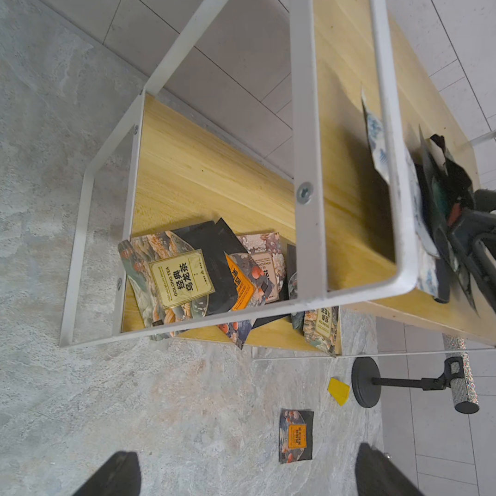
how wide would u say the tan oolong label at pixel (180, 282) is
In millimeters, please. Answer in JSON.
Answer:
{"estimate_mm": 44}
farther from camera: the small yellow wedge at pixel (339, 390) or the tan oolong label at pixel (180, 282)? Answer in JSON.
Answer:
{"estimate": "small yellow wedge"}
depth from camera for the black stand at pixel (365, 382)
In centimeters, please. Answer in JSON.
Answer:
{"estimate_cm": 70.0}
